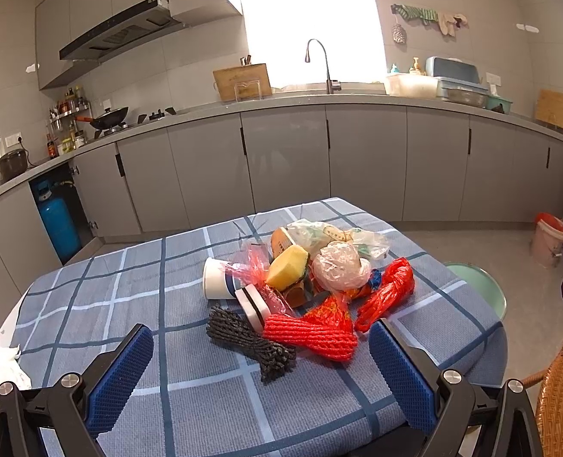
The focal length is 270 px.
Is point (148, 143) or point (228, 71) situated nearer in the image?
point (148, 143)

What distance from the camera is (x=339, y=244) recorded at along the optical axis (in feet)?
1.176

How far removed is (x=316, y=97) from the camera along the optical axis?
1178 millimetres

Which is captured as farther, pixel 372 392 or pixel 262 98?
pixel 262 98

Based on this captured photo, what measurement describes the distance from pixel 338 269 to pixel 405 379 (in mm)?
256

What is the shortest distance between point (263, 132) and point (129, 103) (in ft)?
4.378

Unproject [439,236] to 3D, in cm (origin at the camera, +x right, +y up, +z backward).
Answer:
(94.1, -3.0, -138.7)

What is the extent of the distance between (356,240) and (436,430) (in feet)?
1.236

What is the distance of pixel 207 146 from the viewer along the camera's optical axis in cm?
134.4

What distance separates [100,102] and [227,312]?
2396mm

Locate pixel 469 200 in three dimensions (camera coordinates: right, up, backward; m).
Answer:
(1.144, 0.193, -1.318)

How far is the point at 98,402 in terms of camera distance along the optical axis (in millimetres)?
54

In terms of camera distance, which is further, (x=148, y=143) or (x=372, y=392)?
(x=148, y=143)

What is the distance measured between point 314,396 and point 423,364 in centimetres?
21.6

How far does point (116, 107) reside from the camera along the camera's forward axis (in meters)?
1.758

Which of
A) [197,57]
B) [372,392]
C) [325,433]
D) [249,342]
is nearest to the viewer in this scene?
[325,433]

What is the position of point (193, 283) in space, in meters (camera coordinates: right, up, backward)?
(-0.156, -0.096, -0.446)

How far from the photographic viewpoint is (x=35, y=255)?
41.97 inches

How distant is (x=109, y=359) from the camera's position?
0.071 meters

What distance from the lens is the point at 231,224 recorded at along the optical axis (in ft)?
2.058

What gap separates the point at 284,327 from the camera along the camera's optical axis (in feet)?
0.945

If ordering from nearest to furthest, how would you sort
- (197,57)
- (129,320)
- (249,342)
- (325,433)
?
(325,433), (249,342), (129,320), (197,57)

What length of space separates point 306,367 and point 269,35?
1923 mm
